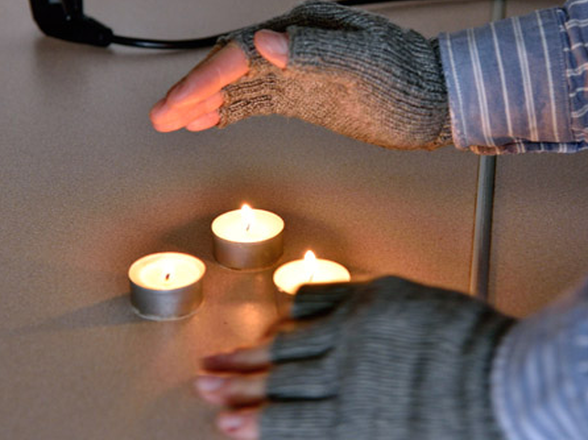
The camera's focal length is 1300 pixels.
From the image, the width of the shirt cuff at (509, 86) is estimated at 0.074 m.
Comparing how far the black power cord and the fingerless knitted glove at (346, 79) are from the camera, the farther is the black power cord.
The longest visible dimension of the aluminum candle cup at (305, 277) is 0.033 m.
